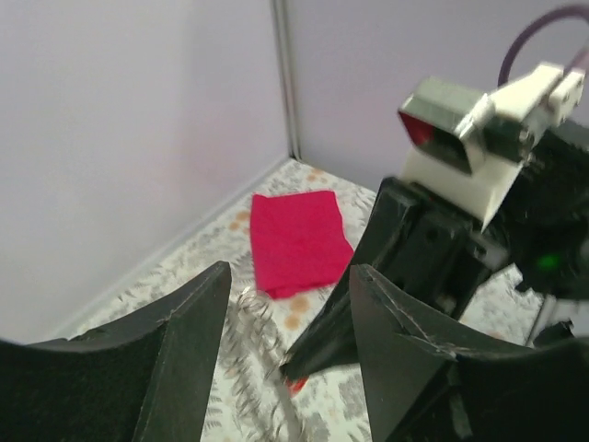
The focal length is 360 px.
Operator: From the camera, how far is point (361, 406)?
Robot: Approximately 57 cm
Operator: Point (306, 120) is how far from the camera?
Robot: Approximately 100 cm
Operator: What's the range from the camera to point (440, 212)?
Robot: Approximately 19 cm
